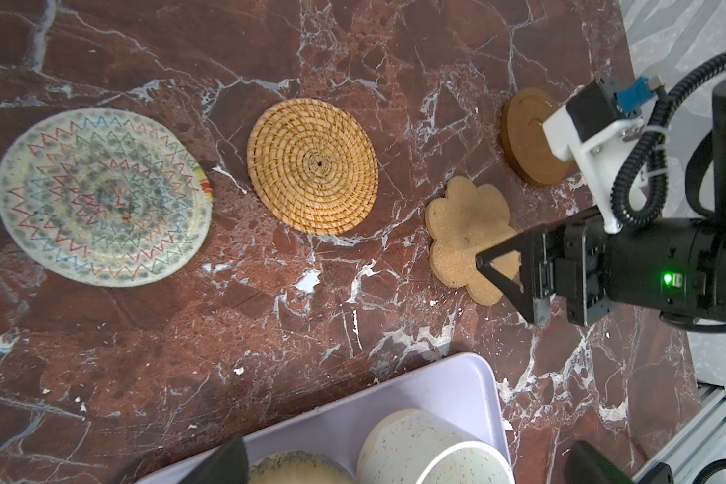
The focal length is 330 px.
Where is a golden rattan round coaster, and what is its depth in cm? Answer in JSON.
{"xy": [310, 151], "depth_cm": 27.2}
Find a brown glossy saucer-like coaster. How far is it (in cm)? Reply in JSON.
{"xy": [539, 168], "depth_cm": 38.9}
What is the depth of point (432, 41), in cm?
34.3
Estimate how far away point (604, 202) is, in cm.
21.7
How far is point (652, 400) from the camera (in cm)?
47.3
